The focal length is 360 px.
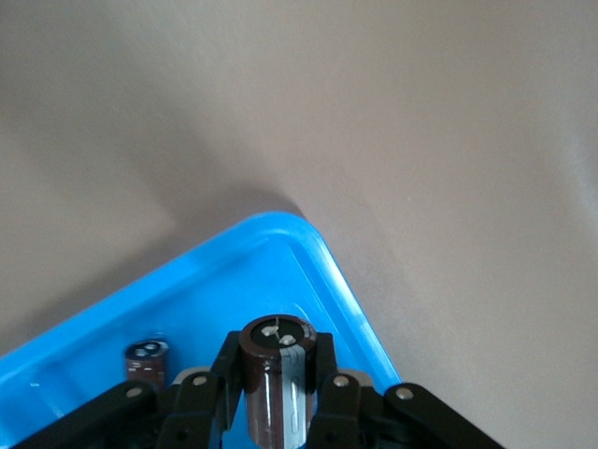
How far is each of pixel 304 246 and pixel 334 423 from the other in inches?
5.84

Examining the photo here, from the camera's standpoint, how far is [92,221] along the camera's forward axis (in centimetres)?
24.8

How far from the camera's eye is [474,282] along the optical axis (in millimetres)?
287

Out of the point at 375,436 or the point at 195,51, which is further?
the point at 195,51

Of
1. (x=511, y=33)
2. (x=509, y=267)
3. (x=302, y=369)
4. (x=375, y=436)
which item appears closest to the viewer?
(x=375, y=436)

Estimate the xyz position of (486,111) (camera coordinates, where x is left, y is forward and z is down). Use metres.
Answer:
(-0.134, 0.261, -0.085)

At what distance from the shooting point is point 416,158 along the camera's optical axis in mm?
262

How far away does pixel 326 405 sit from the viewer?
0.334 feet

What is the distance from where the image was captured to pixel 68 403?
26.8 cm

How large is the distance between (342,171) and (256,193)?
0.207ft

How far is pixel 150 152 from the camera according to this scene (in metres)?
0.243

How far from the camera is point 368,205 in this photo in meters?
0.266

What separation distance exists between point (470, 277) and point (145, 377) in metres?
0.251

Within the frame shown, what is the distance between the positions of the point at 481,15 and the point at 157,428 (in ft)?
0.988

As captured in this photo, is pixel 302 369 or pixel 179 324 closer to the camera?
pixel 302 369

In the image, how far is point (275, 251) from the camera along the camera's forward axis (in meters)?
0.264

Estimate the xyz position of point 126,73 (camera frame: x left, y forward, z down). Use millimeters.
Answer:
(114, 233, -100)
